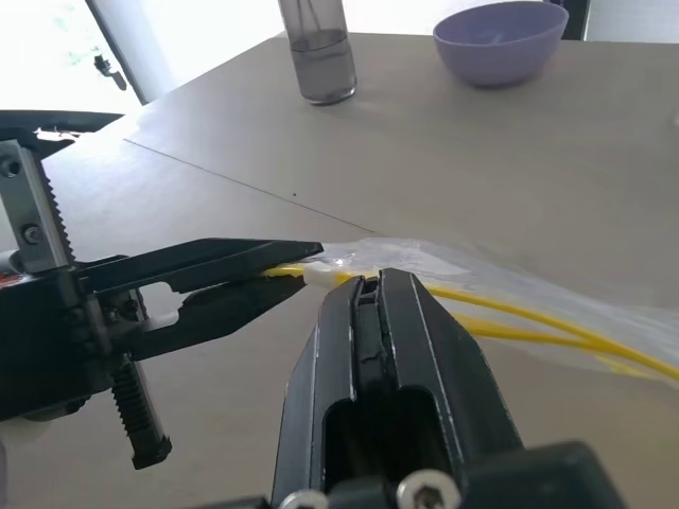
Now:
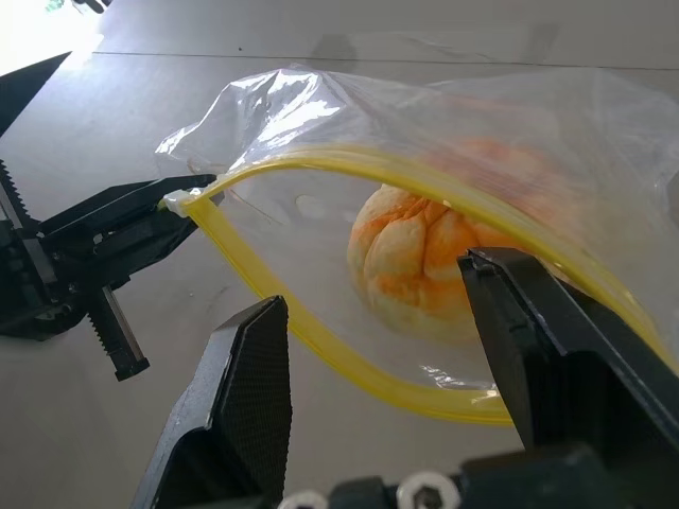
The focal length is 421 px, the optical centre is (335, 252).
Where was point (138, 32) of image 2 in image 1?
[179, 137]
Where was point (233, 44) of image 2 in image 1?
[287, 186]
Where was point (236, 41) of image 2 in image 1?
[289, 185]
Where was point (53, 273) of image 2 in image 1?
moved
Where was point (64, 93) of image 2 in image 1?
[78, 169]
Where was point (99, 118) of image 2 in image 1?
[114, 210]
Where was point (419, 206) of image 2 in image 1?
hidden
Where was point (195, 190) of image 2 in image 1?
moved
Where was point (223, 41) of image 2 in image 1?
[275, 180]
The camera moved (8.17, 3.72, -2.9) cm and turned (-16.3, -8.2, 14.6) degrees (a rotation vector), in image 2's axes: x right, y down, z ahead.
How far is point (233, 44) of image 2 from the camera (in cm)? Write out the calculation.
Same point in image 1: (287, 186)
Lens distortion: small
Corrected for the turn = (287, 186) rotated by (16.3, 8.2, -14.6) degrees = (313, 64)
Parallax in x = 313 − 233 = 80 px
Pixels from centre = 313 − 335 = -22 px
Depth = (focal length × move right − pixels from centre × move ahead) ÷ parallax = (421 × 8.17 − (-22) × (-2.9)) ÷ 80 = (3439.57 − 63.8) ÷ 80 = 3375.77 ÷ 80 = 42.2 cm
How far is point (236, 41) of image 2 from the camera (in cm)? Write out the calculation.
Same point in image 1: (289, 185)
Lens distortion: small
Corrected for the turn = (289, 185) rotated by (16.3, 8.2, -14.6) degrees = (315, 63)
Parallax in x = 315 − 236 = 79 px
Pixels from centre = 315 − 335 = -20 px
Depth = (focal length × move right − pixels from centre × move ahead) ÷ parallax = (421 × 8.17 − (-20) × (-2.9)) ÷ 79 = (3439.57 − 58) ÷ 79 = 3381.57 ÷ 79 = 42.8 cm
